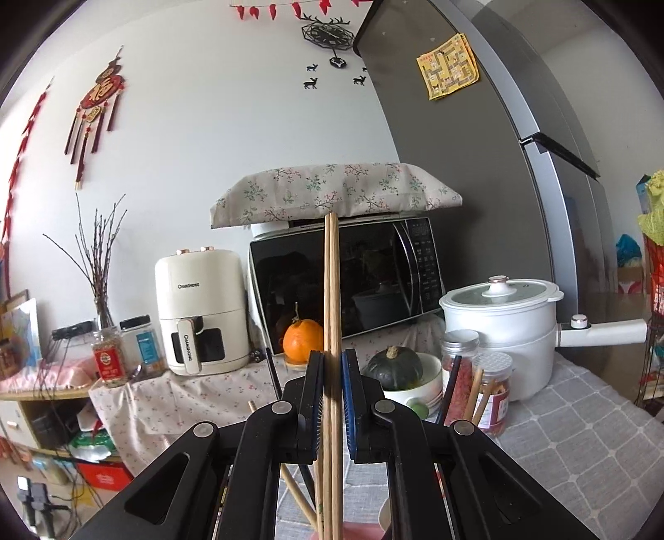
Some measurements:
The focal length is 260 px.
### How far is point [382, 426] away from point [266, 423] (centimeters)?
3.7 cm

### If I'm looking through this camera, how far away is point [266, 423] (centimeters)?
7.0 cm

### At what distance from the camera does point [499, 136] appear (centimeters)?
46.5 cm

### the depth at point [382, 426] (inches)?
2.9 in

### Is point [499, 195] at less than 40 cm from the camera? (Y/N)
N

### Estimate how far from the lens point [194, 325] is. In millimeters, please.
494 mm

